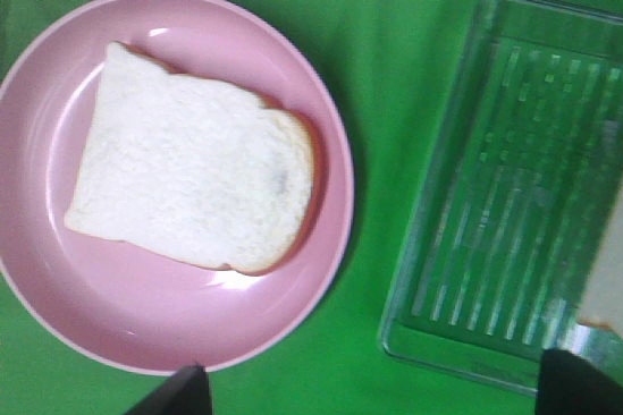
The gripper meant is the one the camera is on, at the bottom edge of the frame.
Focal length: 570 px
Is the plate seen at [137, 311] found on the right side of the jaws from the camera's view?
(a) No
(b) Yes
(a) No
Is the bread seen at [195, 175] found on the right side of the jaws from the camera's view?
(a) No
(b) Yes
(a) No
How much further along its pointing direction must the tool tip go to reach the level of the plate seen at [137, 311]?
(a) 8.5 inches
(b) 4.2 inches
(a) 8.5 inches
